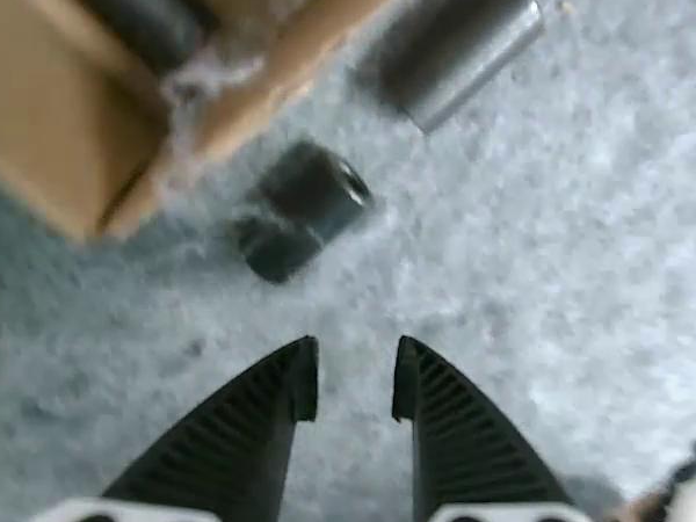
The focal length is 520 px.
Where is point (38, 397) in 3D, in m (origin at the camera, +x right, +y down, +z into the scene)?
(-0.106, 0.047, 0.182)

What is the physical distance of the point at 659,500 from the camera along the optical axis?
0.693 feet

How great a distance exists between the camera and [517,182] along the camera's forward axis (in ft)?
0.479

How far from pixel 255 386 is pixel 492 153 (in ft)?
0.285

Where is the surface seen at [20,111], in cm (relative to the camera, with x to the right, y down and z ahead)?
(-5.5, -2.5, 8.9)

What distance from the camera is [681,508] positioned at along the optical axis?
20.5 cm

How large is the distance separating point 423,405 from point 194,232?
0.085 m

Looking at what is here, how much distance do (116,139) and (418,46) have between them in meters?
0.071

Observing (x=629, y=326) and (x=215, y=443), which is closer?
(x=215, y=443)

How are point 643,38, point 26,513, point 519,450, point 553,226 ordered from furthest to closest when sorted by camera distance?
point 26,513 > point 553,226 > point 643,38 > point 519,450

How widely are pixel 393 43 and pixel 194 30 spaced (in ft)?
0.156

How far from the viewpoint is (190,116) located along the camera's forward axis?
3.58 inches

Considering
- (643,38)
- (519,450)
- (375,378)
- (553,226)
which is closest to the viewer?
(519,450)

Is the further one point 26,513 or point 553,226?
point 26,513

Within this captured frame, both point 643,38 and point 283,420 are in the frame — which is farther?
point 643,38

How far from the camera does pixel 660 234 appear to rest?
15.6 centimetres

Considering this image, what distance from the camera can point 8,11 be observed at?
0.096m

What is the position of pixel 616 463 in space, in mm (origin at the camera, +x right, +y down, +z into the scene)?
(103, 78, 200)

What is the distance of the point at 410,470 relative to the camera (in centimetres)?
19.9

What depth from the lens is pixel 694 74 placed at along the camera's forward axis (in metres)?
0.134

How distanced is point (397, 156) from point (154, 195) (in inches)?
2.82

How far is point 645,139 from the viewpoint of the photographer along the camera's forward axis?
0.142m

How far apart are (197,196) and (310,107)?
0.040 m
